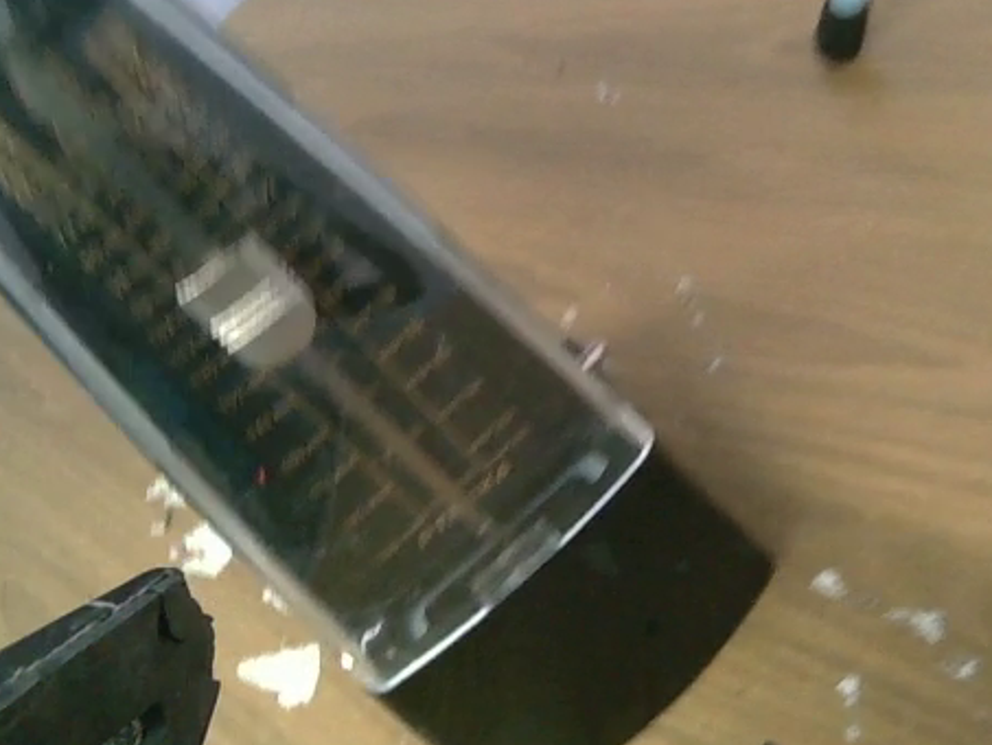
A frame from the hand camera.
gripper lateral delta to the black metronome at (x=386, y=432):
5 centimeters to the left.
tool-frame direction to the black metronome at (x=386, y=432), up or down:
Down.
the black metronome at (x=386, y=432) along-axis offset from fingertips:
8 centimeters.
